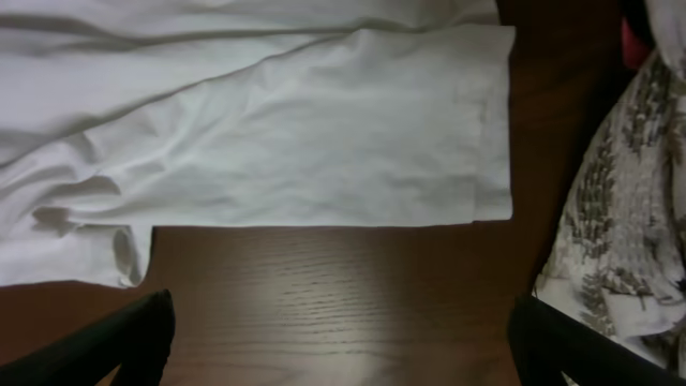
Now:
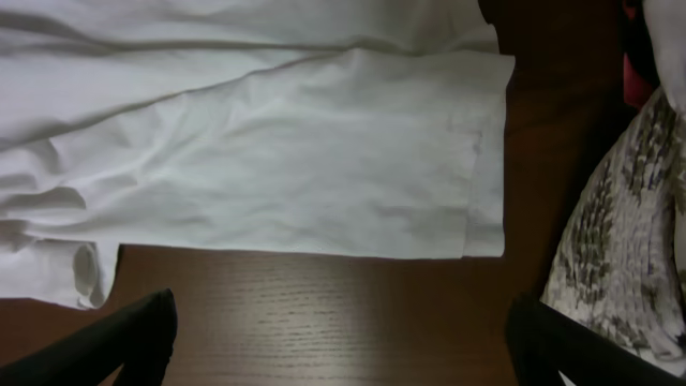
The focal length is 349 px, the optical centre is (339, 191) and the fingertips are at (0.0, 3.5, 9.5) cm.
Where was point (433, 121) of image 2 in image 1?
[439, 94]
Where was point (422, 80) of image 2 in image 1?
[427, 56]
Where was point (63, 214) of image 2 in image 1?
[100, 201]
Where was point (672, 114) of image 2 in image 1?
[668, 72]
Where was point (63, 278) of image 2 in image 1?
[105, 259]
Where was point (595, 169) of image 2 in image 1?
[597, 131]
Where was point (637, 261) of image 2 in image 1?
[639, 214]
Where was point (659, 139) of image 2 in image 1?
[657, 97]
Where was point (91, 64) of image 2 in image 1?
[117, 59]
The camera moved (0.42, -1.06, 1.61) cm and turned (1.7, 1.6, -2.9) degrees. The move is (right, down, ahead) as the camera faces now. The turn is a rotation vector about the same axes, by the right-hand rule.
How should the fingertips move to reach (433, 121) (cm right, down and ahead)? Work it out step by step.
In image 1: (439, 94)
Lens distortion: small
With the camera's turn undone = (439, 94) rotated by (-1.7, -1.6, 2.9) degrees = (432, 111)
Parallax in y = 111 - 121 = -10 px
Pixels from centre = 111 - 191 = -80 px
Depth = (focal length × move down - pixels from centre × move ahead) / parallax = (349 × (-1.06) - (-80) × 1.61) / (-10) = (-369.94 - (-128.8)) / (-10) = -241.14 / (-10) = 24.1 cm
Right of the camera = (x - centre x) × depth / focal length = (433 - 339) × 24.1 / 349 = 6.5 cm
Down from the camera = (y - centre y) × depth / focal length = (121 - 191) × 24.1 / 349 = -4.8 cm
Offset = (right, down, depth) - fingertips = (6.5, -4.8, 24.1) - (0.0, 3.5, 9.5) = (6.5, -8.3, 14.6) cm
Between the fingers? no
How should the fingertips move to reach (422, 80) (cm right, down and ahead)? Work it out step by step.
In image 1: (427, 56)
Lens distortion: small
With the camera's turn undone = (427, 56) rotated by (-1.7, -1.6, 2.9) degrees = (422, 73)
Parallax in y = 73 - 80 = -7 px, too small to triangulate
Depth ≈ 23.0 cm
Right of the camera = (x - centre x) × depth / focal length = (422 - 339) × 23.0 / 349 = 5.5 cm
Down from the camera = (y - centre y) × depth / focal length = (80 - 191) × 23.0 / 349 = -7.3 cm
Offset = (right, down, depth) - fingertips = (5.5, -7.3, 23.0) - (0.0, 3.5, 9.5) = (5.5, -10.8, 13.5) cm
Between the fingers? no
